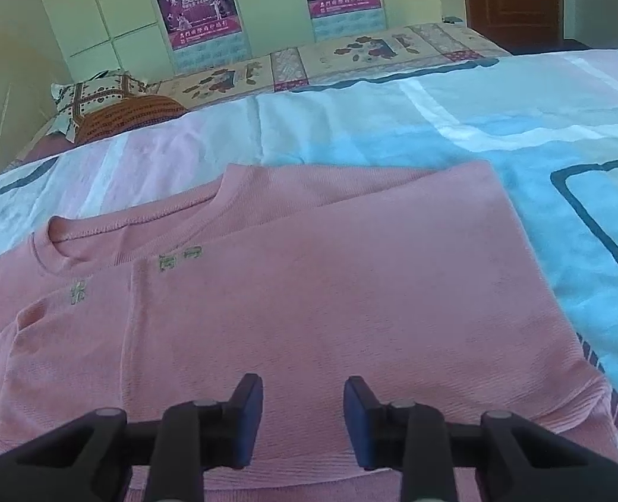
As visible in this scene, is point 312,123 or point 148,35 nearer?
point 312,123

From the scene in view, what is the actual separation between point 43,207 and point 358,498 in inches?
16.34

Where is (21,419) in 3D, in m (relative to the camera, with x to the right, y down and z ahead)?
(-0.167, 0.095, 0.204)

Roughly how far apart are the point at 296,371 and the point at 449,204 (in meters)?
0.144

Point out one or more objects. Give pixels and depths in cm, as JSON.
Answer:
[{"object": "green characters", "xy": [167, 261], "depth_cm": 27.9}, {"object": "pink shirt", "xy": [313, 305], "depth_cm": 23.1}]

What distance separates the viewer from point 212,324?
0.234 m

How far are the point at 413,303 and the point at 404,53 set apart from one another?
4.891 feet

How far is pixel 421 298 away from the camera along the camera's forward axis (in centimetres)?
21.8

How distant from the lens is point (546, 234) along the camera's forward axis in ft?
0.790

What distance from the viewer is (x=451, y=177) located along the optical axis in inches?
11.34

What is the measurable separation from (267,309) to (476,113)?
10.51 inches

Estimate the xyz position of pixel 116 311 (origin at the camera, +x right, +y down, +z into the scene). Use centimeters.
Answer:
(-12.0, 3.6, 25.7)

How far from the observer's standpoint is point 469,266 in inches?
8.94

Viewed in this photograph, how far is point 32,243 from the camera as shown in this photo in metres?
0.338

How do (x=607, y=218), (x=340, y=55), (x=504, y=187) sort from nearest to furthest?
(x=607, y=218) → (x=504, y=187) → (x=340, y=55)

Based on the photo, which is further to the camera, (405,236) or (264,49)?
(264,49)

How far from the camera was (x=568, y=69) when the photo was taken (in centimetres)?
42.0

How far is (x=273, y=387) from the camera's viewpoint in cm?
19.8
